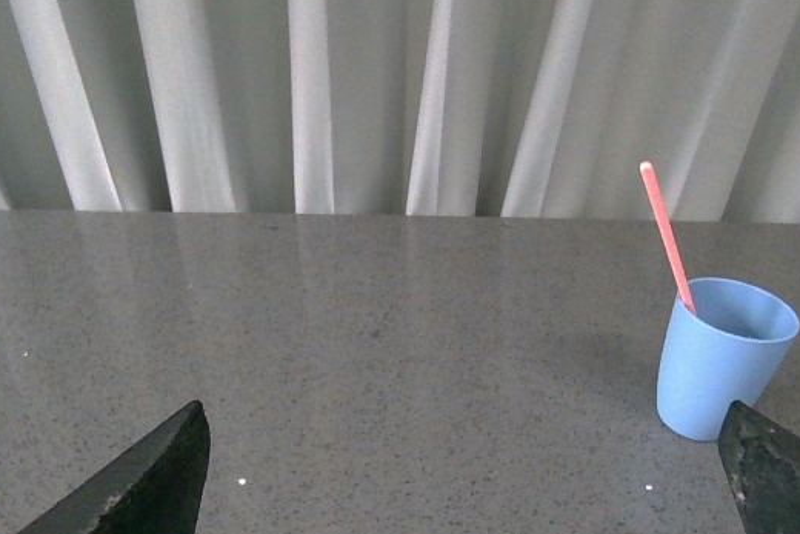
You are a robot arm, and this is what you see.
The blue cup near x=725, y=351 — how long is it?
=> 0.116 meters.
